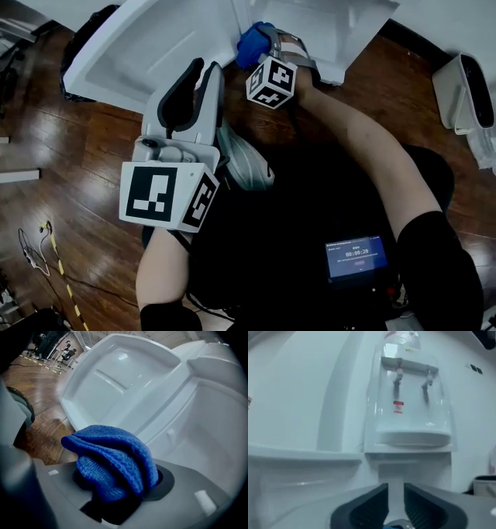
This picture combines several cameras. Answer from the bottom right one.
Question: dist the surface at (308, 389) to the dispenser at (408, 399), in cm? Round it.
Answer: around 38 cm

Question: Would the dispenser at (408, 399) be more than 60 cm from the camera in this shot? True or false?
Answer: false

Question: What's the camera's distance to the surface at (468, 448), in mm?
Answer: around 505 mm

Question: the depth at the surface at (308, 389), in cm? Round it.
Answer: around 38 cm

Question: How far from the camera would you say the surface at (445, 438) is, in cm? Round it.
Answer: around 24 cm

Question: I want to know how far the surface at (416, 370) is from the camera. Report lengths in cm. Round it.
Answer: around 34 cm

